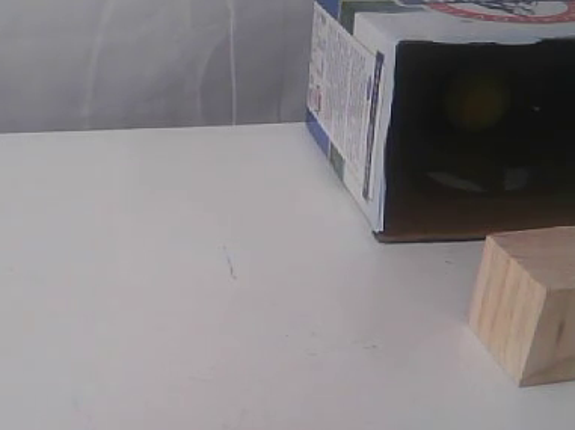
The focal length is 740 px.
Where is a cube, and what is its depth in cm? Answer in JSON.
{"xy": [559, 301], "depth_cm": 35.7}
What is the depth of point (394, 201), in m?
0.48
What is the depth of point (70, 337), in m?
0.41
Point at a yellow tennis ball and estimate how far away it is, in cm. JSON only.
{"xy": [479, 97], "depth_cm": 45.2}
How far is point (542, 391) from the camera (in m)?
0.38
